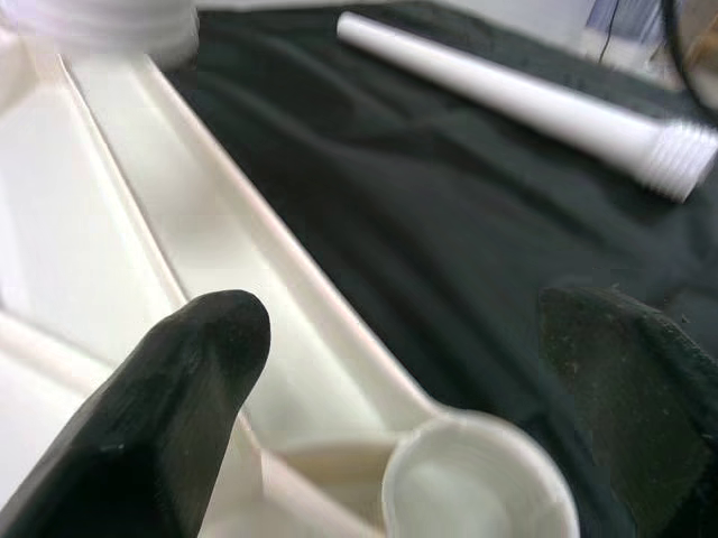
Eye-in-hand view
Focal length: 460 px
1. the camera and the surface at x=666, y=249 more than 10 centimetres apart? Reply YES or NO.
YES.
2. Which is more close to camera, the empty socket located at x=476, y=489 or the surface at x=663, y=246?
The empty socket located at x=476, y=489.
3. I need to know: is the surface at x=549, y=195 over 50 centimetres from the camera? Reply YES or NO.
NO.
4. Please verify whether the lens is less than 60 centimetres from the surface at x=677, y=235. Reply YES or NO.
YES.
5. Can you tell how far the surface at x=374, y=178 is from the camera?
Around 30.6 centimetres.
